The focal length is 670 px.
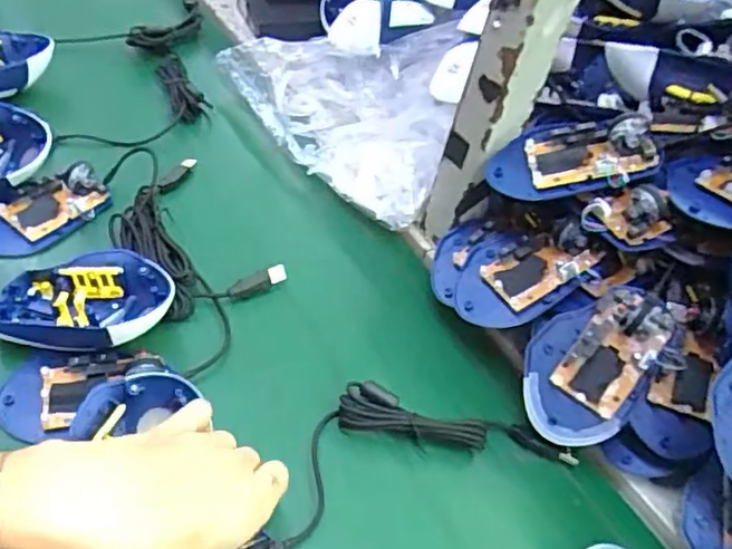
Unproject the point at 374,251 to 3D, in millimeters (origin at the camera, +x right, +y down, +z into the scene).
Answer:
(7, -19, 552)

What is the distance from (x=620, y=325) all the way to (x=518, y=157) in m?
0.133

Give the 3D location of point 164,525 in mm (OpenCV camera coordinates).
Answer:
(-87, 108, 286)

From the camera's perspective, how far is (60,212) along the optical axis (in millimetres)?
517

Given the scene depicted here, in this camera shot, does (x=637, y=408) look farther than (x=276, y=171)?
No

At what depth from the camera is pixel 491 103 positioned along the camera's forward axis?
46.6 cm

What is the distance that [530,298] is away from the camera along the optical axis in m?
0.469

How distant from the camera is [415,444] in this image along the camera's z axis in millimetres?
449

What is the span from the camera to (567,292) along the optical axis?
0.471 meters

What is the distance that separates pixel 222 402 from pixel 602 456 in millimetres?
263

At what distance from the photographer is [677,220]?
44.0cm

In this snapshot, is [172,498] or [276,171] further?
[276,171]

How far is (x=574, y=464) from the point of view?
18.11 inches

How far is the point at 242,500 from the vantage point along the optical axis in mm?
335

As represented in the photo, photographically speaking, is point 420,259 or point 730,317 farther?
point 420,259

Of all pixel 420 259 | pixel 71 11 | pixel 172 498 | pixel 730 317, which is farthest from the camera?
pixel 71 11

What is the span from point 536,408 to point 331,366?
0.147 metres

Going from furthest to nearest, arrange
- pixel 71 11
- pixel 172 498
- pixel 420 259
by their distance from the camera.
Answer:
1. pixel 71 11
2. pixel 420 259
3. pixel 172 498

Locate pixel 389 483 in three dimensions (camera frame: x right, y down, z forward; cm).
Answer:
(1.5, 13.5, 43.6)

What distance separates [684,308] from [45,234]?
0.463 metres

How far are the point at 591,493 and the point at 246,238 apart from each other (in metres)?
0.311

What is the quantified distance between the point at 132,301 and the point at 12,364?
87 millimetres

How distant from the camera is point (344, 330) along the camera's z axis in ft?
1.705
